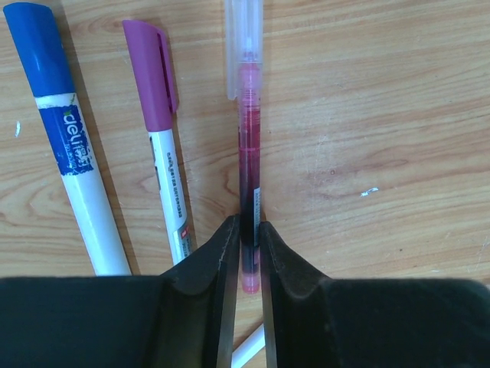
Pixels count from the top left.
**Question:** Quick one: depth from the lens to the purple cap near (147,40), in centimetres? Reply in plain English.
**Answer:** Looking through the camera, the purple cap near (147,40) is about 11.2 centimetres away.

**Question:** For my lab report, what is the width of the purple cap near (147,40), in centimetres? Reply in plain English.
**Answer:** The true width of the purple cap near (147,40) is 1.5 centimetres.

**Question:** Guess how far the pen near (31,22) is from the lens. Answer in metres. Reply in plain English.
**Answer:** Relative to the camera, the pen near (31,22) sits at a depth of 0.105 metres.

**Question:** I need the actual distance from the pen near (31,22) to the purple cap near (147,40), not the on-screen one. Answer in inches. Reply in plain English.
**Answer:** The direct distance between the pen near (31,22) and the purple cap near (147,40) works out to 1.6 inches.

